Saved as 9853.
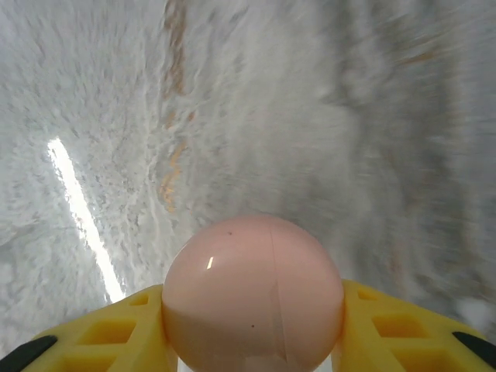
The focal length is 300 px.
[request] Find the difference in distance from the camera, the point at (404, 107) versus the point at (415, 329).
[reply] 8.1 centimetres
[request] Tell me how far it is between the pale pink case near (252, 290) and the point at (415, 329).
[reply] 3.7 centimetres
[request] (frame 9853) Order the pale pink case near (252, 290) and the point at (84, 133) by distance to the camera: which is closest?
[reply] The pale pink case near (252, 290)
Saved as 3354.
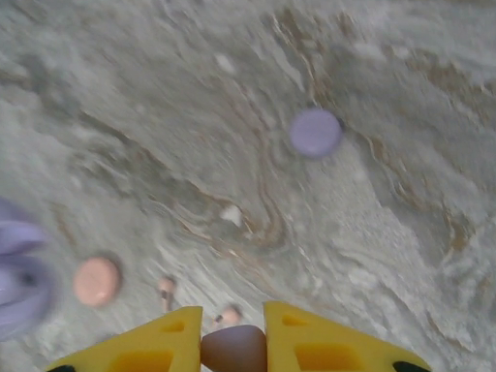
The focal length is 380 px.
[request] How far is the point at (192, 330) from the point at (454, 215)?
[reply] 31.3 centimetres
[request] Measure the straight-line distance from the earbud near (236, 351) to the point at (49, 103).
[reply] 50.8 centimetres
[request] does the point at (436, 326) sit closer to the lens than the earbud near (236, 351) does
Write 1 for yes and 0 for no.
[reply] 0
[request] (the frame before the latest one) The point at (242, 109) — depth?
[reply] 14.1 centimetres
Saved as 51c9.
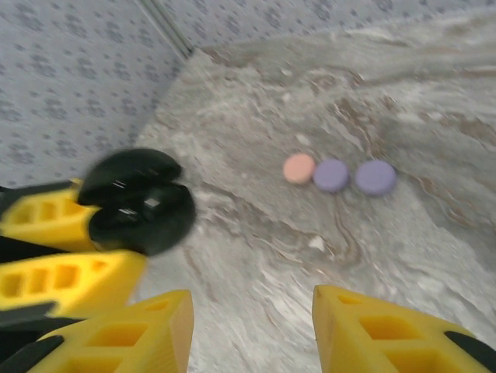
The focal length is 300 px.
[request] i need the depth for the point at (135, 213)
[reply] 13.2 centimetres
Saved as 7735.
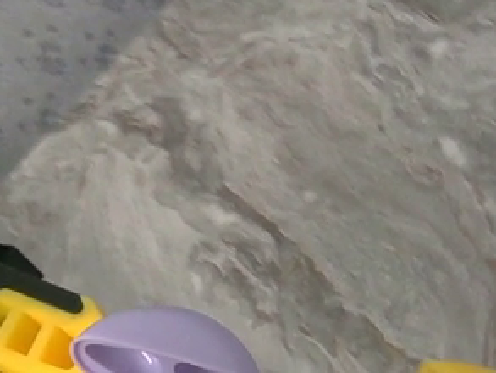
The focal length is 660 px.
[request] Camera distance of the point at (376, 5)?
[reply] 64.6 centimetres
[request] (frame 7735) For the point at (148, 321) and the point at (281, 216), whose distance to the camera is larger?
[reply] The point at (281, 216)
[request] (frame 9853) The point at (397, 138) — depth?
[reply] 14.7 centimetres
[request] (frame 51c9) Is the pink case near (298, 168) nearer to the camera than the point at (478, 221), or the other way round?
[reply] The point at (478, 221)
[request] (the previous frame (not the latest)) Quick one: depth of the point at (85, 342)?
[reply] 6.2 centimetres
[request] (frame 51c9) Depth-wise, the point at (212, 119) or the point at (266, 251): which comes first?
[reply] The point at (266, 251)
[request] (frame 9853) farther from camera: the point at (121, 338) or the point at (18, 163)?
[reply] The point at (18, 163)
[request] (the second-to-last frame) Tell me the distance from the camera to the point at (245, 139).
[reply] 56.0 centimetres
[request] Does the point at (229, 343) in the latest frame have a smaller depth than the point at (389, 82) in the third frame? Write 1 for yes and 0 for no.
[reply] 1
